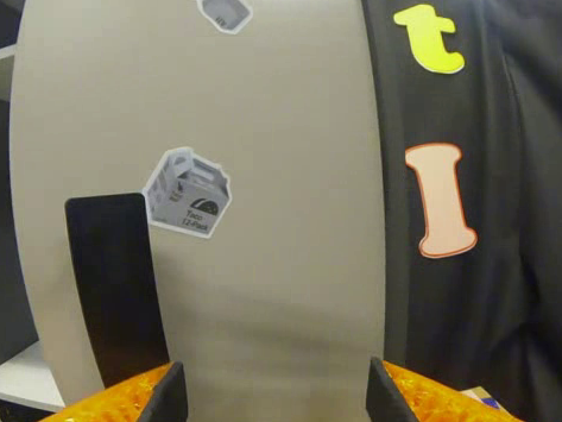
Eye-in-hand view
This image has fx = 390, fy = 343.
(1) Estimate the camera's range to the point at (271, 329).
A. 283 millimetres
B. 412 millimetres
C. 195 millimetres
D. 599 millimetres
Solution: A. 283 millimetres
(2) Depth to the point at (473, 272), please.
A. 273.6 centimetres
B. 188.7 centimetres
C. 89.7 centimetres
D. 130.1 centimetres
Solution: C. 89.7 centimetres
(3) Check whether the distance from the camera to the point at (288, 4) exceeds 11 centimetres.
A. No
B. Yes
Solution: B. Yes
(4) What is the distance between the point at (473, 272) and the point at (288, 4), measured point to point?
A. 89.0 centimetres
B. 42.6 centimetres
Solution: A. 89.0 centimetres
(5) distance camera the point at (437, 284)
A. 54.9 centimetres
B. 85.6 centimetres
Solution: B. 85.6 centimetres
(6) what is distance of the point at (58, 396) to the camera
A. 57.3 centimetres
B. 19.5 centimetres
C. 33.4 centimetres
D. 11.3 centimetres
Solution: C. 33.4 centimetres
